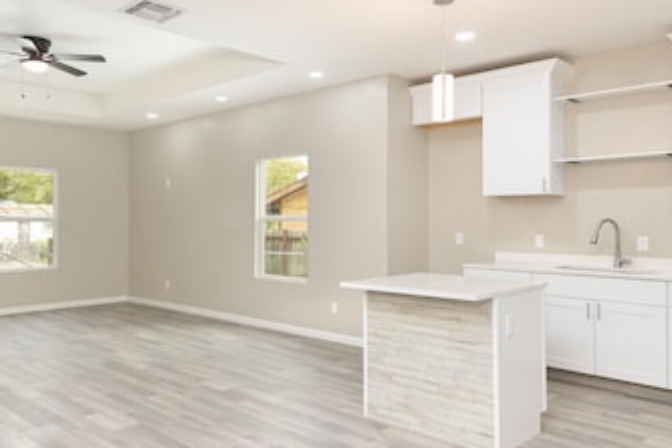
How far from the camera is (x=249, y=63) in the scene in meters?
5.81

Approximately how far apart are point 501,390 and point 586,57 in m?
3.29

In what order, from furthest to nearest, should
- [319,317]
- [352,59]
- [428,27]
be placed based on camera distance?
[319,317] → [352,59] → [428,27]

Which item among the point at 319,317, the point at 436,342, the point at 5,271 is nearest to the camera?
the point at 436,342

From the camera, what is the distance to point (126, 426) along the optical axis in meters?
3.68

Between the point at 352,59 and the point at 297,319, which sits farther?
the point at 297,319

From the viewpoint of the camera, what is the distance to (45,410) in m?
3.96

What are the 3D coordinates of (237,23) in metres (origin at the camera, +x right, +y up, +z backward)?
(-0.73, 1.47, -4.28)

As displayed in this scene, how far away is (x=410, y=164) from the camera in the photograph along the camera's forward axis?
6059 millimetres

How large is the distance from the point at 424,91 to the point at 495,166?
1.10 metres

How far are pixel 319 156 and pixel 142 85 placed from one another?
2.58 metres

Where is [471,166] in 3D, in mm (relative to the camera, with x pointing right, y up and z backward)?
(1331, 579, -5968)

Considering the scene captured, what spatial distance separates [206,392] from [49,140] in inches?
214

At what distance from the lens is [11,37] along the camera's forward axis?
17.4ft

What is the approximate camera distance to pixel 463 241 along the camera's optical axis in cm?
603

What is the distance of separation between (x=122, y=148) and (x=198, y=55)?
137 inches

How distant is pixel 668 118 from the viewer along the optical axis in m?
4.80

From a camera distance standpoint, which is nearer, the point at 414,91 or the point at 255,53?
the point at 255,53

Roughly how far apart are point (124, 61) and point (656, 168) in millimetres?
5177

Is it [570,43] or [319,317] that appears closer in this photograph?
[570,43]

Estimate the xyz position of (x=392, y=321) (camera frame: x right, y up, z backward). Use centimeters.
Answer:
(35, -61, -376)

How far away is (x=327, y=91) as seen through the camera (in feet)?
21.0

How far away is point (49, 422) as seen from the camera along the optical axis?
3732 millimetres
